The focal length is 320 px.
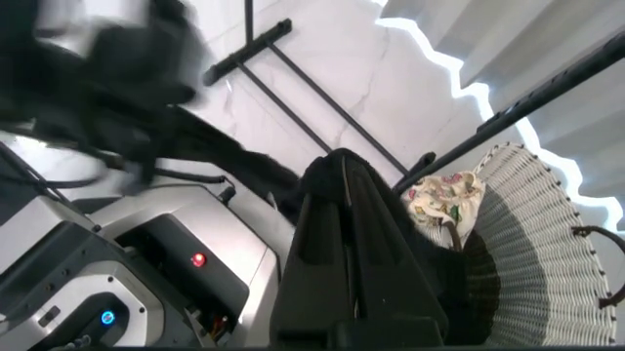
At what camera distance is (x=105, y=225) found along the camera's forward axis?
648 mm

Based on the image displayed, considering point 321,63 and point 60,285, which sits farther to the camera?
point 321,63

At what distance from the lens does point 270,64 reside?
1149mm

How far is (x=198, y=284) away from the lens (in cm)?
68.2

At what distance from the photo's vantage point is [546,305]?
0.69m

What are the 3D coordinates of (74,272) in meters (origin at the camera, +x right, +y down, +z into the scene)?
(-0.328, 0.137, 0.433)

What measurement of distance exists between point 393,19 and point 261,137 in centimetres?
74.7

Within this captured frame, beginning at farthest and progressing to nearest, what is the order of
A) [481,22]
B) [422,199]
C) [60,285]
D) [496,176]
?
[481,22], [496,176], [422,199], [60,285]

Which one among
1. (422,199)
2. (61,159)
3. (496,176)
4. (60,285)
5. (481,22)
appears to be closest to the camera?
(60,285)

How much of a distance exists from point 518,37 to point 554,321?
0.84 metres

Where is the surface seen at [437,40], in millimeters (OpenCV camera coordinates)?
(499, -525, 1227)

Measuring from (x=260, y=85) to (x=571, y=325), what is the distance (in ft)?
3.46

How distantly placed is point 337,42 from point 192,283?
993mm

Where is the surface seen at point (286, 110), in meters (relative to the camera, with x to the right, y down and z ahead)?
(-0.082, -0.223, 1.099)

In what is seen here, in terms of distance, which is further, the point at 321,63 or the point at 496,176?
the point at 321,63

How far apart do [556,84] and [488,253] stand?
549 millimetres

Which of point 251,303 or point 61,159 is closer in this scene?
point 251,303

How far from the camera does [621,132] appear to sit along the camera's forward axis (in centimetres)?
99.5

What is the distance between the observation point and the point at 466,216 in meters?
0.53

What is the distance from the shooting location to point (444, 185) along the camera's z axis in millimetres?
549

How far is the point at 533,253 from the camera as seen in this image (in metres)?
0.73

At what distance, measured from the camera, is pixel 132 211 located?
0.67m

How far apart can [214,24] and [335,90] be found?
1.669 feet
